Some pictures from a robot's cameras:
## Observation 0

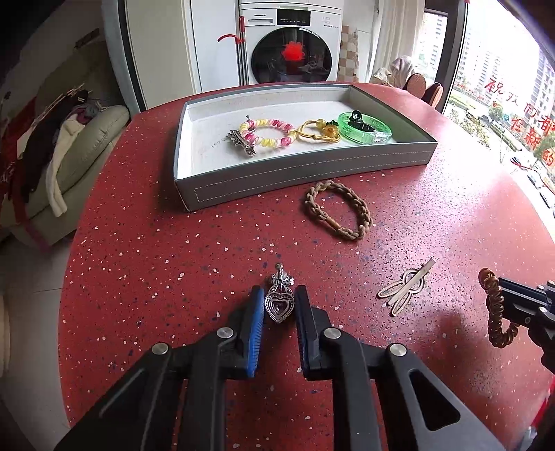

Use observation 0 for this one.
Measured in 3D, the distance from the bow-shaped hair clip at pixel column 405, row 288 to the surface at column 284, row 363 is 3.7 in.
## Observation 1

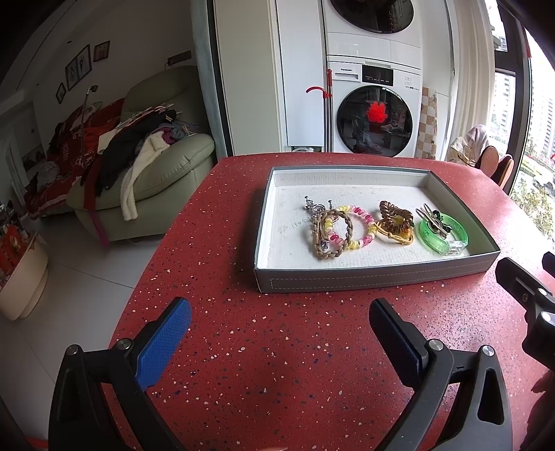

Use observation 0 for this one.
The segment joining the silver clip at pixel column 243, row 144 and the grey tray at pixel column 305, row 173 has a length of 3.2 in.
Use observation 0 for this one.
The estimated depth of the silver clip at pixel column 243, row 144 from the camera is 8.2 in.
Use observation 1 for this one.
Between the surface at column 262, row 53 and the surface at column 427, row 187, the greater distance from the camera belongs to the surface at column 262, row 53.
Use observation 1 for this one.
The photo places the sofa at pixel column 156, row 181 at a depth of 31.0 in.
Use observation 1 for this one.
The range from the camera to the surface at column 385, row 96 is 36.9 in.
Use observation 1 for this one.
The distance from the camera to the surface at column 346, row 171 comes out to 12.7 in.
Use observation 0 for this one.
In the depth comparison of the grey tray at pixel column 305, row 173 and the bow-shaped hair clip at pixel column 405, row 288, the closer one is the bow-shaped hair clip.
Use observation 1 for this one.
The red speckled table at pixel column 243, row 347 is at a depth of 6.2 in.
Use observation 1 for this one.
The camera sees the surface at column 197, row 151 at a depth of 33.2 in.
